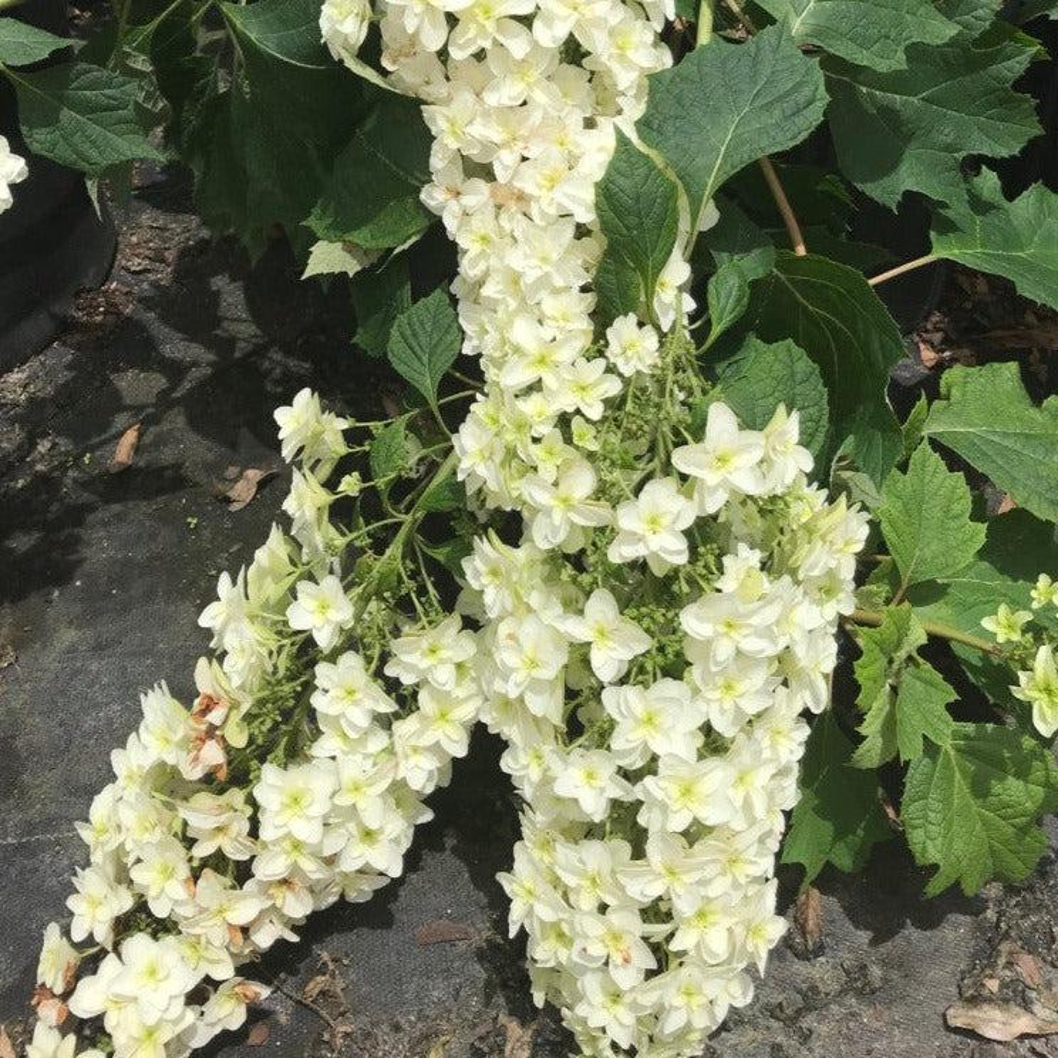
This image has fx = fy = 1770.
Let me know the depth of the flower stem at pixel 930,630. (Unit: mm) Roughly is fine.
~883 mm
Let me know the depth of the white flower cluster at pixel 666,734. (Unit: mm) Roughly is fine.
~714 mm
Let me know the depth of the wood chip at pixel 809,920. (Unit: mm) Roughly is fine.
~893 mm
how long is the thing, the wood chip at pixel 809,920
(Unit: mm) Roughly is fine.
~35 mm
